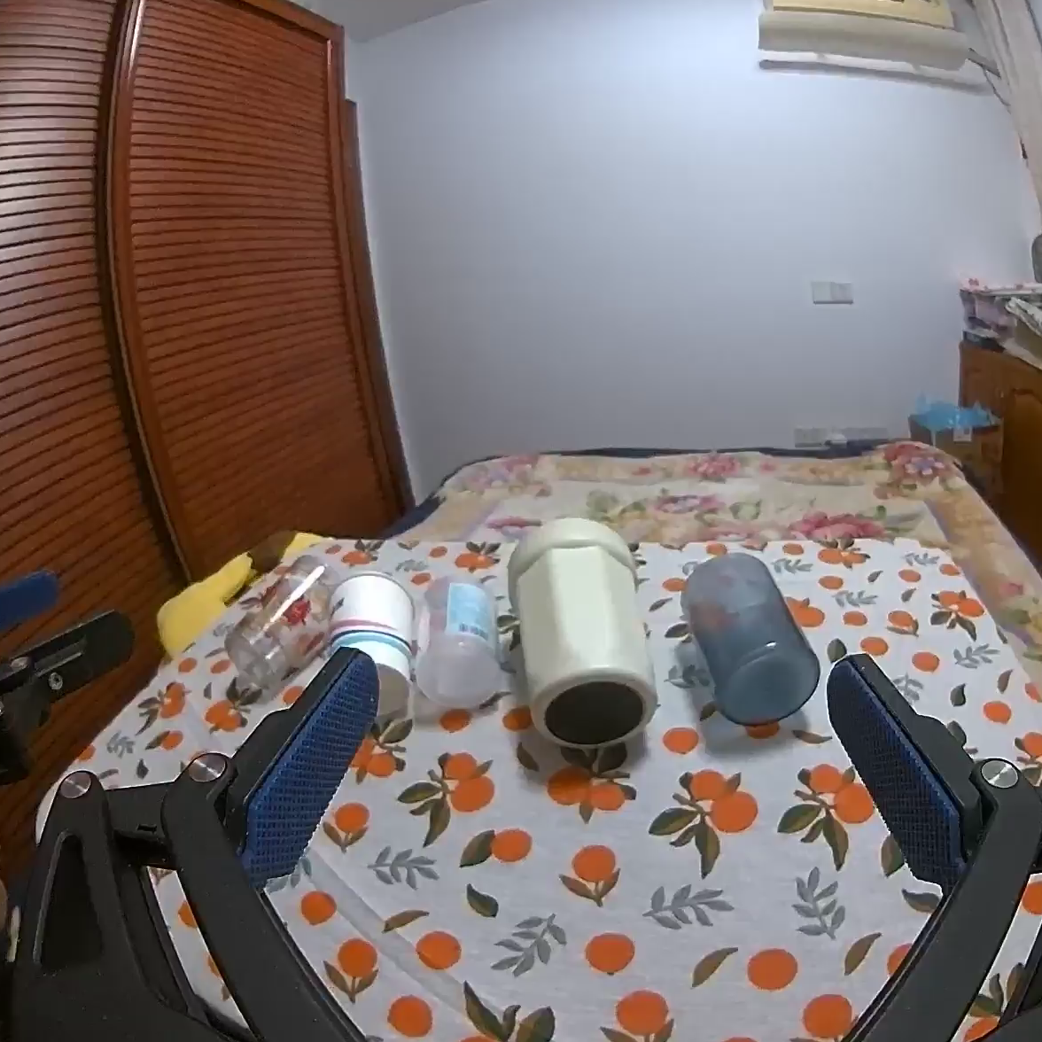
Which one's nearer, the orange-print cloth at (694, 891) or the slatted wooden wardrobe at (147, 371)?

The orange-print cloth is closest.

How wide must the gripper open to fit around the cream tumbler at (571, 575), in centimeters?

7.0 cm or so.

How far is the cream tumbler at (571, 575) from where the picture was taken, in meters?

0.325 m.

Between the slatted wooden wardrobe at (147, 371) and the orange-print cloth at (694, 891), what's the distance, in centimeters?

About 99.9 cm, straight-line.

